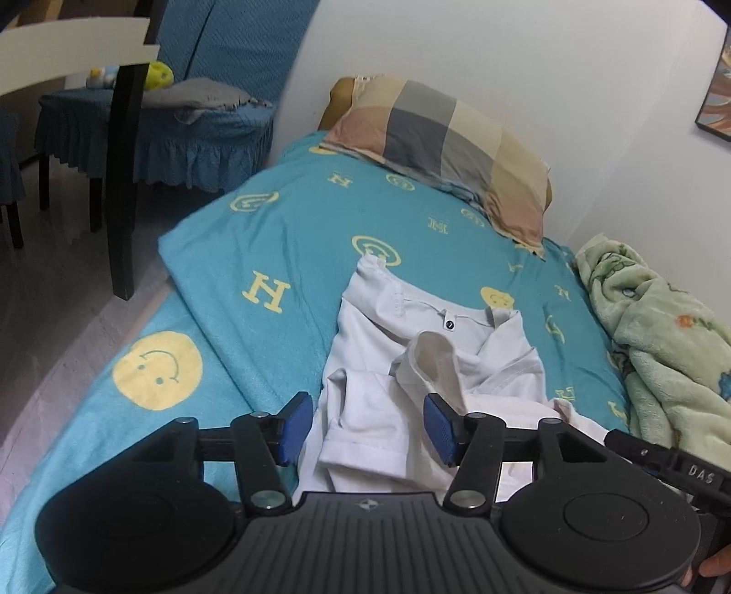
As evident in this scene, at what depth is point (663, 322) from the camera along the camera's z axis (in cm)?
46.1

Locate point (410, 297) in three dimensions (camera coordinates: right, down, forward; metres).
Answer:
(0.047, -0.025, 0.393)

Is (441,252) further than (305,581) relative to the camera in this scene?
Yes

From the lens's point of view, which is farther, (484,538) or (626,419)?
(626,419)

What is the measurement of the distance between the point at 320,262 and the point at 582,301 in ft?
2.216

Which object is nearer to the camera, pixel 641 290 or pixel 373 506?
pixel 373 506

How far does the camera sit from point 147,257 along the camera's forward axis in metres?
0.831

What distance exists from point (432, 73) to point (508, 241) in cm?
63.8

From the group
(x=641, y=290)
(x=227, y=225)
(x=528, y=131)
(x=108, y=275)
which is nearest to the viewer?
(x=227, y=225)

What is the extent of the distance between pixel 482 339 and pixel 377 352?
0.520ft

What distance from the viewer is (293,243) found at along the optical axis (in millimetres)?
397

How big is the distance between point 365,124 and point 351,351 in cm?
74.5

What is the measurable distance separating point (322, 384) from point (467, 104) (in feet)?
3.671

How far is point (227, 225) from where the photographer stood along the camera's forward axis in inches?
14.69

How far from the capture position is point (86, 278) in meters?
0.685

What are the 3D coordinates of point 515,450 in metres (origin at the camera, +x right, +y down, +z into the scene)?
(0.043, 0.038, 0.089)

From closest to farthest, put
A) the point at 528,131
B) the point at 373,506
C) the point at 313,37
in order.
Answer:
the point at 373,506 < the point at 313,37 < the point at 528,131

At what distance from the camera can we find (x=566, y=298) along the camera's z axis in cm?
71.0

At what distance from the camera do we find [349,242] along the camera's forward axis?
1.487 feet

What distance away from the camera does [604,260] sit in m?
0.754

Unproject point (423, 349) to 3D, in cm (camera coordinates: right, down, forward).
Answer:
(2.9, 1.6, 18.4)

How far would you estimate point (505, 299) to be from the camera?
20.39 inches

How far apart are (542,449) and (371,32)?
1246 millimetres
